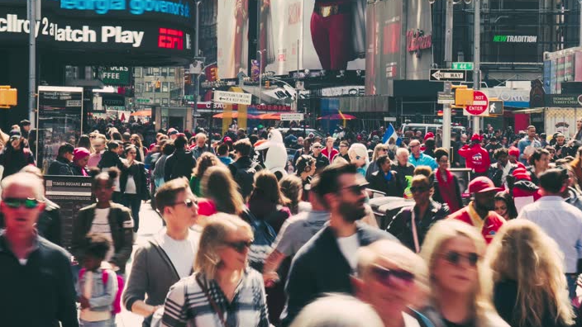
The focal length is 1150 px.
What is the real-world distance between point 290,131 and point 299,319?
47.5m

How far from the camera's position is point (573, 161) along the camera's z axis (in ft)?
48.7

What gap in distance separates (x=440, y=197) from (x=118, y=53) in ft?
99.2

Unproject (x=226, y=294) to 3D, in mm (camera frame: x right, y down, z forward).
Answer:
(-298, 602, 5283)

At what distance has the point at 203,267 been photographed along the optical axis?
5284 millimetres

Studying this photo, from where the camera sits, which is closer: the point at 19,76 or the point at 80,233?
the point at 80,233

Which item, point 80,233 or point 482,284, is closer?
point 482,284

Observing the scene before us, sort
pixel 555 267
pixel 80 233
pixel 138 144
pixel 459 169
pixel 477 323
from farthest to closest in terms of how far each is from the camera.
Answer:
1. pixel 138 144
2. pixel 459 169
3. pixel 80 233
4. pixel 555 267
5. pixel 477 323

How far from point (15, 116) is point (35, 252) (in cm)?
3601

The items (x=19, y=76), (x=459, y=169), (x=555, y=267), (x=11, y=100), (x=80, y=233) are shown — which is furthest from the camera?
(x=19, y=76)

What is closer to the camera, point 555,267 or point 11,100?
point 555,267

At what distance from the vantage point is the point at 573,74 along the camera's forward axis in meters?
68.7

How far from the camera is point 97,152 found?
57.5 feet

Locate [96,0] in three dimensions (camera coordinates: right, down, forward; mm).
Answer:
(-6947, -5826, 41074)

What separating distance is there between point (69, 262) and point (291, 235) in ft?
6.89

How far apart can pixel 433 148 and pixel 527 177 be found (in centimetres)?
1013

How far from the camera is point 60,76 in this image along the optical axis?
48285 millimetres

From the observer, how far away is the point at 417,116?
72577mm

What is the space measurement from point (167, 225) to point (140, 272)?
0.32m

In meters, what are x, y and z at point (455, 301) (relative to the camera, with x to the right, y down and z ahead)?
(0.69, 0.58, 4.82)

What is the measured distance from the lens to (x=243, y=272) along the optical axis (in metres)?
5.44

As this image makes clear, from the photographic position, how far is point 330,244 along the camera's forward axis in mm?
5749

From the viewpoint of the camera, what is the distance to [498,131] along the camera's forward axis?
4404 cm
